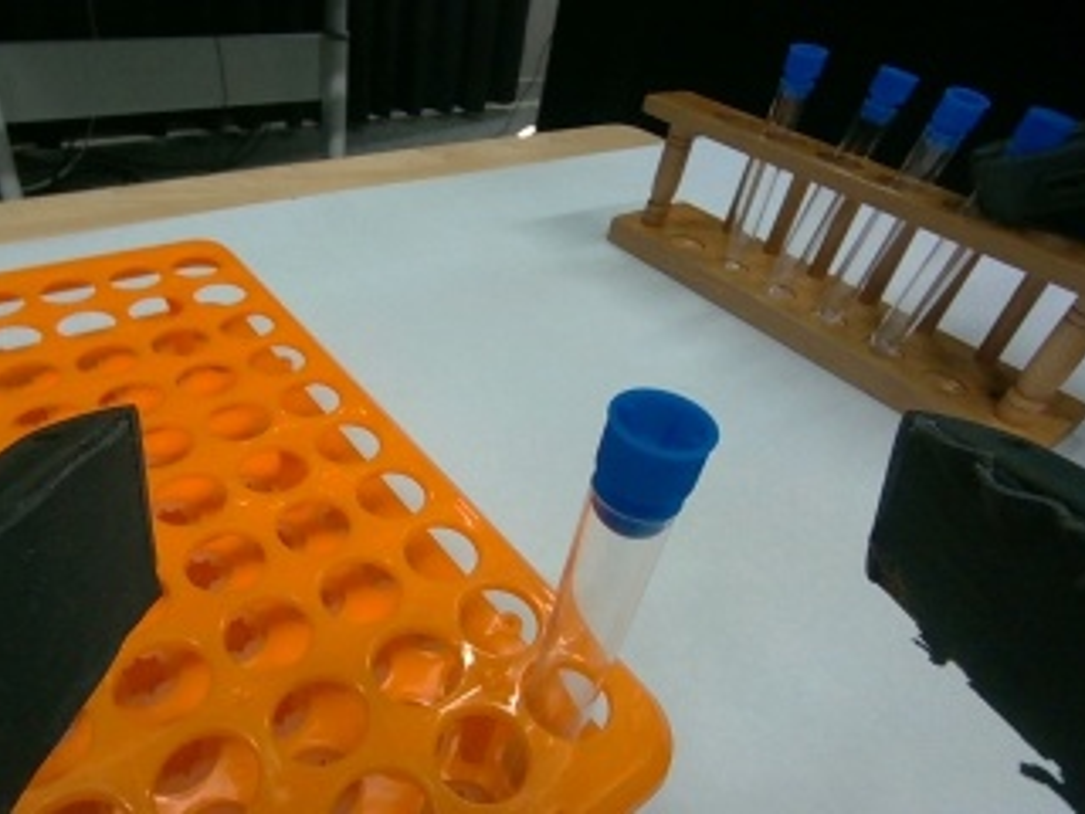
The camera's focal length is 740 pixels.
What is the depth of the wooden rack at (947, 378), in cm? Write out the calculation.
Actual span ≈ 21.3 cm
Edges: (653, 197), (1081, 360)
Span in pixels = √((1081 − 653)² + (360 − 197)²) = 458 px
Depth = focal length × actual span ÷ span in pixels = 740 × 21.3 ÷ 458 = 34.4 cm
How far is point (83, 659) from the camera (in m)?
0.073
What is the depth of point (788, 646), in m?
0.226
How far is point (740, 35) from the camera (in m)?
1.126
